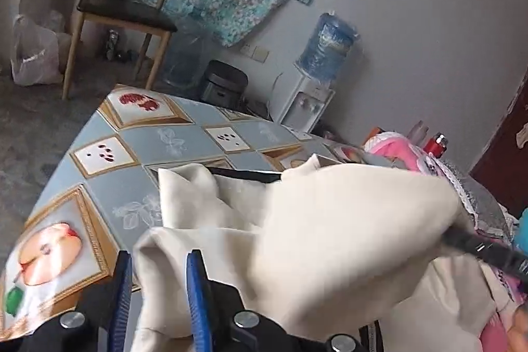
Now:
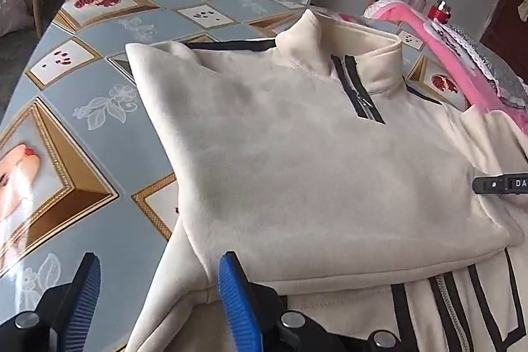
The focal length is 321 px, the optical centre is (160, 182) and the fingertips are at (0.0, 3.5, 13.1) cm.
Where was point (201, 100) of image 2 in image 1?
[208, 231]
